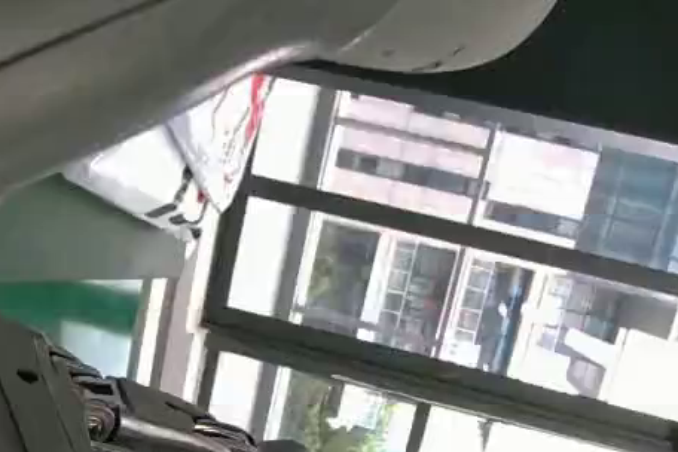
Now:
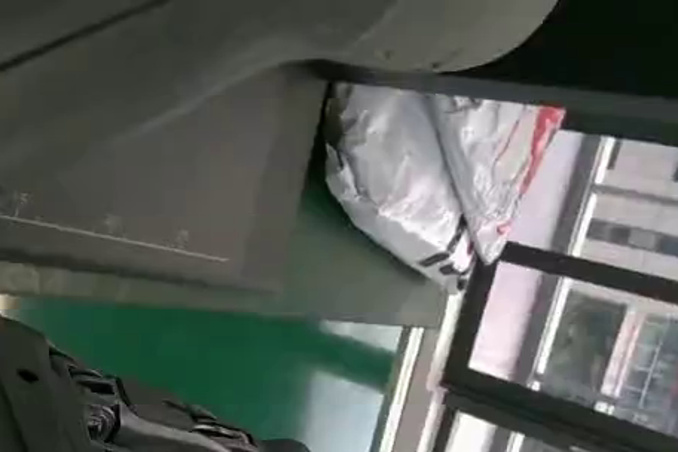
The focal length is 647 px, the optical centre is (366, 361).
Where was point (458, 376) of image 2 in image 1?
[218, 316]
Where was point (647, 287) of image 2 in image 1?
[392, 218]
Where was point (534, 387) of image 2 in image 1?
[296, 320]
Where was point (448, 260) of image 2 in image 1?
[177, 211]
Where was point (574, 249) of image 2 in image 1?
[324, 180]
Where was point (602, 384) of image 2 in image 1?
[362, 310]
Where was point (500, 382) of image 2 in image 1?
[262, 319]
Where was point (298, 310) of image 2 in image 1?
[8, 276]
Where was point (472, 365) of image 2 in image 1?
[231, 303]
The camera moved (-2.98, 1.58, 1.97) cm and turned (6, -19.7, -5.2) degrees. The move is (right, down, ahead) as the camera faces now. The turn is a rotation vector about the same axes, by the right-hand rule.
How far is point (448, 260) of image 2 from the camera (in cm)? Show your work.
Same point in image 1: (177, 211)
Lens distortion: small
Without the rotation = (177, 211) rotated by (-6, 19.7, 5.2) degrees = (416, 280)
Parallax in x = 416 − 448 = -32 px
Pixels from centre = 416 − 366 = 50 px
Depth = (focal length × move right − pixels from centre × move ahead) / parallax = (647 × (-2.98) − 50 × 1.97) / (-32) = (-1928.06 − 98.5) / (-32) = -2026.56 / (-32) = 63.3 cm
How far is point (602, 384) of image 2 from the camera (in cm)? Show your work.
Same point in image 1: (362, 310)
Lens distortion: small
Without the rotation = (362, 310) rotated by (-6, 19.7, 5.2) degrees = (595, 388)
Parallax in x = 595 − 602 = -7 px, too small to triangulate
Estimated depth ≈ 256.3 cm
